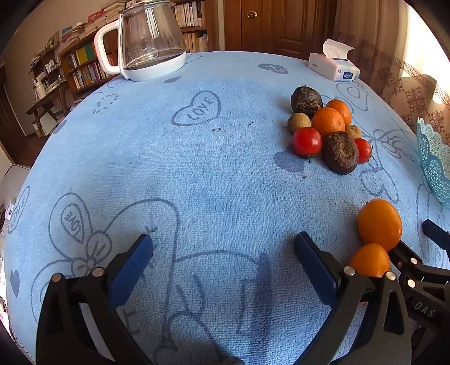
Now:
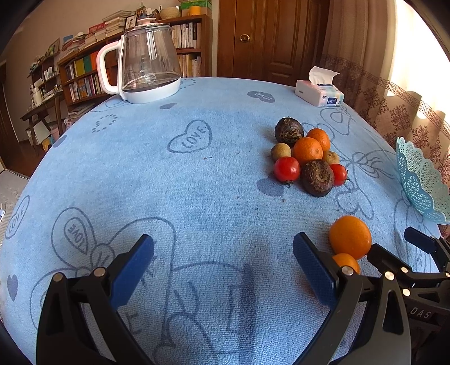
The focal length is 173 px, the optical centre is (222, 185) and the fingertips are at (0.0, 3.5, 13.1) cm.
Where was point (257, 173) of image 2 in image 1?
[274, 146]
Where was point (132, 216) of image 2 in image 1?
[130, 198]
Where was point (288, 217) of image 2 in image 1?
[311, 197]
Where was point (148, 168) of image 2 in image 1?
[149, 144]
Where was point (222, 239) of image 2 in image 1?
[234, 223]
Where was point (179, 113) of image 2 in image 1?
[184, 85]
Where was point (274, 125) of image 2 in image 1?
[290, 94]
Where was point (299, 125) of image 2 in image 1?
[318, 95]
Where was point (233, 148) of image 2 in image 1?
[245, 119]
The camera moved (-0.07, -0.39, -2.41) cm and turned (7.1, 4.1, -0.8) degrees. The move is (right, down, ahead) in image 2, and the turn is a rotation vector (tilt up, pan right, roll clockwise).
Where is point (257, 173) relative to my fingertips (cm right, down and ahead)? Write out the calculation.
Same point in image 1: (274, 146)
Lens distortion: small
With the camera's turn undone = (274, 146) rotated by (-7.1, -4.1, 0.8) degrees = (260, 169)
Parallax in y = 169 − 173 = -4 px, too small to triangulate
Depth by eye ≈ 19.0 cm
Right of the camera = (x − centre x) × depth / focal length = (257 − 222) × 19.0 / 173 = 3.8 cm
Down from the camera = (y − centre y) × depth / focal length = (173 − 185) × 19.0 / 173 = -1.3 cm
From the fingertips = (right, down, depth) − fingertips = (3.8, -1.3, 19.0) − (0.0, 3.5, 13.1) = (3.8, -4.8, 5.9) cm
Would closing now pinch that exact spot? no
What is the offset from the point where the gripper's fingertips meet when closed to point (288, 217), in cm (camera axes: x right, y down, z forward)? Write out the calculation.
Same point in image 1: (311, 197)
Lens distortion: too large to triangulate
Depth by eye ≈ 15.2 cm
Right of the camera ≈ 6.2 cm
Down from the camera ≈ 3.0 cm
From the fingertips = (right, down, depth) − fingertips = (6.2, 3.0, 15.2) − (0.0, 3.5, 13.1) = (6.2, -0.5, 2.1) cm
Would closing now pinch that exact spot? no
